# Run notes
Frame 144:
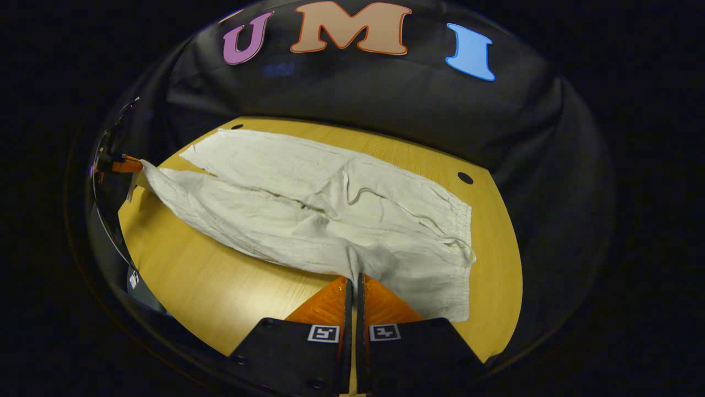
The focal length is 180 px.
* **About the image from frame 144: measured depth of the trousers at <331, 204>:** 281 mm
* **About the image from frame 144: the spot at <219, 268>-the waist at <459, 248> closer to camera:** The spot at <219, 268>
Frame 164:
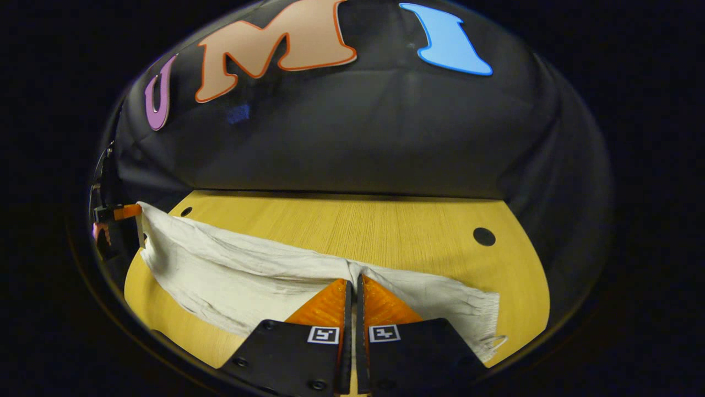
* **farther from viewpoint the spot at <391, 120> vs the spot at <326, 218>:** The spot at <326, 218>
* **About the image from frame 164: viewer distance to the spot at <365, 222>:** 320 mm
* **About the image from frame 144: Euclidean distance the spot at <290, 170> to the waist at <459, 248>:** 346 mm
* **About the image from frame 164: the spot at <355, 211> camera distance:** 347 mm
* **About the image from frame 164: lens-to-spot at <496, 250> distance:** 233 mm
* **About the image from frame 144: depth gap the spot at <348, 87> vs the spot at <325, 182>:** 76 mm
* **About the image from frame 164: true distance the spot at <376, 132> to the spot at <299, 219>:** 229 mm
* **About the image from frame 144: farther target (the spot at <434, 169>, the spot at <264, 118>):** The spot at <264, 118>
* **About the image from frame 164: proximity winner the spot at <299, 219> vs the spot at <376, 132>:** The spot at <376, 132>
